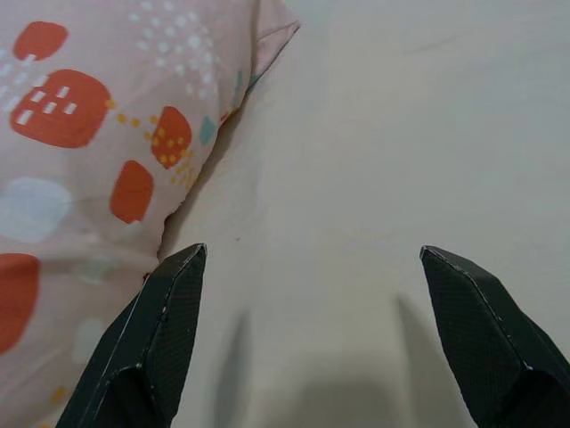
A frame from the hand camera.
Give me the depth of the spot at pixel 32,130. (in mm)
184
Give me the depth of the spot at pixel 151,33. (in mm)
242
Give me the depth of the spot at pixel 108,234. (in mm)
201
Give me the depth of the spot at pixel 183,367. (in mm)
85
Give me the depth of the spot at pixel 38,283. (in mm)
166
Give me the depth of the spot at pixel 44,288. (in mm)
167
